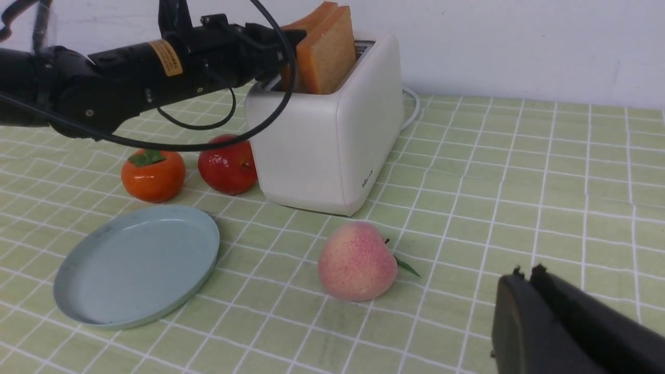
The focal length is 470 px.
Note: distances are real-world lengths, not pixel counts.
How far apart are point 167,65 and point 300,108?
0.133 metres

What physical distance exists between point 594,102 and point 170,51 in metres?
0.610

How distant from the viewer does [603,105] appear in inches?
27.93

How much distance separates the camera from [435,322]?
45.5 cm

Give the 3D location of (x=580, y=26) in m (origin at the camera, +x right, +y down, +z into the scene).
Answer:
(0.330, -0.236, 0.659)

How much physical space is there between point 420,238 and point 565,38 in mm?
381

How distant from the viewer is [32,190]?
726mm

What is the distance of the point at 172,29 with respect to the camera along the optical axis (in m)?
0.423

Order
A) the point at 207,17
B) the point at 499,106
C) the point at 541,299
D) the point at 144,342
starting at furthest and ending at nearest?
the point at 499,106, the point at 144,342, the point at 207,17, the point at 541,299

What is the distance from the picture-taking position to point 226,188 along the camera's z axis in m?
0.626

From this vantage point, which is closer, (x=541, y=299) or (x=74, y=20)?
(x=541, y=299)

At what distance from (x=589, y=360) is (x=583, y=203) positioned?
532 mm

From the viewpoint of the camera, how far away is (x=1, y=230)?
653 millimetres

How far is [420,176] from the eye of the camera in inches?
24.90

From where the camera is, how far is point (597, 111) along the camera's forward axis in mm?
699

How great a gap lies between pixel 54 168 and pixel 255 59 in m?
0.506

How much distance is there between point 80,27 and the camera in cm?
105.2

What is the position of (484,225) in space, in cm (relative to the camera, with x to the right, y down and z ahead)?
(16.5, 3.5, 54.8)

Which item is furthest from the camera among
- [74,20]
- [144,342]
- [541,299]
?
[74,20]

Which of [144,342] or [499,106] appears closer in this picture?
[144,342]

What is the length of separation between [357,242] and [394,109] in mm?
255

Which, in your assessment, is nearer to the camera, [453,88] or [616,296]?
[616,296]

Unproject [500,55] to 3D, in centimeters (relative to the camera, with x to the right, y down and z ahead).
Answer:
(24.1, -21.5, 72.6)
